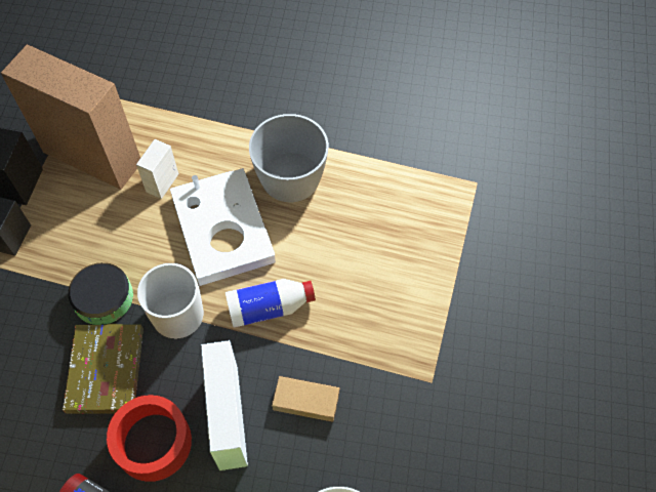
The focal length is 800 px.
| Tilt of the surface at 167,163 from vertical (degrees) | 0 |
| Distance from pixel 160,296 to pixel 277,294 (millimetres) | 174 |
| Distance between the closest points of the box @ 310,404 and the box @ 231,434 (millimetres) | 41 |
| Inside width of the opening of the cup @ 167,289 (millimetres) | 74 |
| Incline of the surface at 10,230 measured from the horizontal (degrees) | 90 |
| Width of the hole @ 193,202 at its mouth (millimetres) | 23 |
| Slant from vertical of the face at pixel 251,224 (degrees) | 90 |
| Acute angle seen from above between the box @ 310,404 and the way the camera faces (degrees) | 79 |
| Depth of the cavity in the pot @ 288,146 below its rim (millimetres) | 80 |
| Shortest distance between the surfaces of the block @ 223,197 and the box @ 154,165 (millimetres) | 13 |
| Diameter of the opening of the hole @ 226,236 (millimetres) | 54 |
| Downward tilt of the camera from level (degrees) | 62 |
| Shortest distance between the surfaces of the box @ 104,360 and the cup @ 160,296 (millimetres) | 14 |
